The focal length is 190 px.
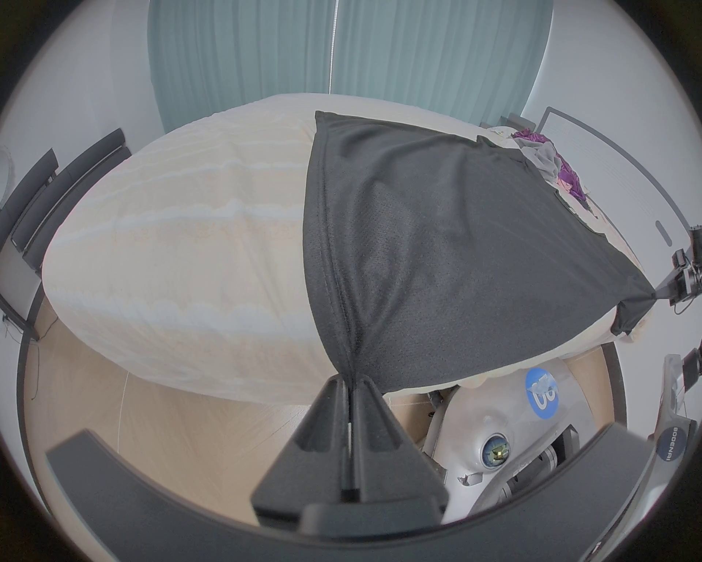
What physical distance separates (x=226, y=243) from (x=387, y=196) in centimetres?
12.0

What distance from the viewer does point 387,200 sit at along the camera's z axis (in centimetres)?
13.9

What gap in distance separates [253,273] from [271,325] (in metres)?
0.029

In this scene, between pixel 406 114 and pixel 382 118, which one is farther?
pixel 406 114

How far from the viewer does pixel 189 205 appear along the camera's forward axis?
0.114 m

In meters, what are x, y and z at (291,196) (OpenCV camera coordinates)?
(-0.044, -0.063, 0.130)

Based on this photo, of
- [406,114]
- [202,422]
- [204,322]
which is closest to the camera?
[204,322]

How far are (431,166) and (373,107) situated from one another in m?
0.546

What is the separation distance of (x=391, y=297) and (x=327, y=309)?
1.49 inches

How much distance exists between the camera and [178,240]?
0.320 ft

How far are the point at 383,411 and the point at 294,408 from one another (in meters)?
0.456

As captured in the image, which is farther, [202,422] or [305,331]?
[202,422]

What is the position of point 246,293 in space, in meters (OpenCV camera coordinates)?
(-0.054, 0.006, 0.090)

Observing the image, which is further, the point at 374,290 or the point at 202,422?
the point at 202,422

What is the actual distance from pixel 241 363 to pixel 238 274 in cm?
5.7

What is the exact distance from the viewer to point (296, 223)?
0.115m

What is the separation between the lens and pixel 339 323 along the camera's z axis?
0.311ft

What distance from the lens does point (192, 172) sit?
144mm

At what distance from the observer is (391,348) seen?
0.332 feet

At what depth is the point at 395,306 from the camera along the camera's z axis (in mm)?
107

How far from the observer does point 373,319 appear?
102 mm

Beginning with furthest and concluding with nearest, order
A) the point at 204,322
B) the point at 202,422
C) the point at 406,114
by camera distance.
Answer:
the point at 406,114, the point at 202,422, the point at 204,322

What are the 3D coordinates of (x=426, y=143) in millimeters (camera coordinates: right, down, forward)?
(120, -218, 248)
